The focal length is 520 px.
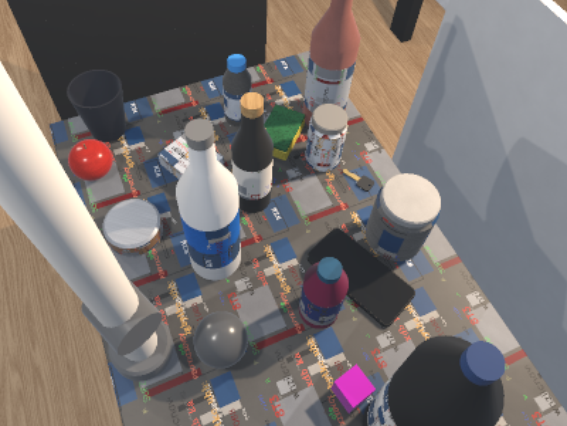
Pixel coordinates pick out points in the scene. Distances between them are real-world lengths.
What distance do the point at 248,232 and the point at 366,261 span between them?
18.5 cm

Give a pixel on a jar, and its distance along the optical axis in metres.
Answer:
(403, 216), 0.712 metres

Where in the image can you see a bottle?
[333, 47]

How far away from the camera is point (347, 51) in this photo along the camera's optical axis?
0.770m

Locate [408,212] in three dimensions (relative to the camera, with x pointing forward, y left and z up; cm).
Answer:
(71.5, -17.1, 0.2)

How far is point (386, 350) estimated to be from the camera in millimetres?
739

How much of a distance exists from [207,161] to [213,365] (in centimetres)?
27.2

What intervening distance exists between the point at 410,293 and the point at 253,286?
8.98 inches

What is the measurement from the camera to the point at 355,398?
670 mm

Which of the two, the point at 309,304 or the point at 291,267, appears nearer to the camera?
the point at 309,304

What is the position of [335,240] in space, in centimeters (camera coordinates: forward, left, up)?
(81.0, -8.0, -4.1)

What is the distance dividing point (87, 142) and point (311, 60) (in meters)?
0.379

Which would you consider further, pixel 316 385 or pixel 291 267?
pixel 291 267

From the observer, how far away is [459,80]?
3.851ft

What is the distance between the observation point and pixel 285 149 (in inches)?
34.07

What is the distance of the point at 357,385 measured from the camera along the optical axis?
0.678m

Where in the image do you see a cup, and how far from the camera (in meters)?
(95, 94), 0.876 meters

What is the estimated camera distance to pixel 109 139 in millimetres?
890

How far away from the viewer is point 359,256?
79.9 centimetres
